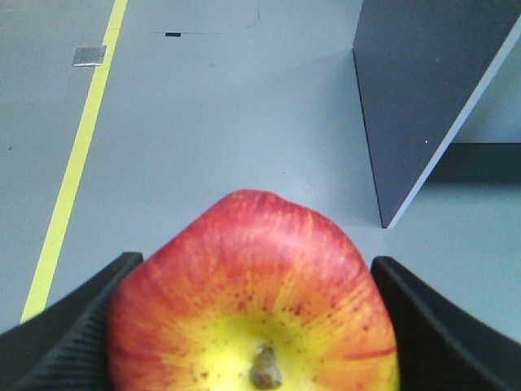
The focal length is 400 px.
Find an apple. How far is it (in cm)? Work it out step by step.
Location: (259, 299)
Edges: (116, 290), (377, 290)
Span in the image = 377 - 116 = 261 px
Actual span ≈ 6.4 cm
Distance from the camera = focal length * actual span / span in the image = 400 * 6.4 / 261 = 9.8 cm
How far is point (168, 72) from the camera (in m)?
1.54
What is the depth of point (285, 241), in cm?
9.6
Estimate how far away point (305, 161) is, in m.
1.31
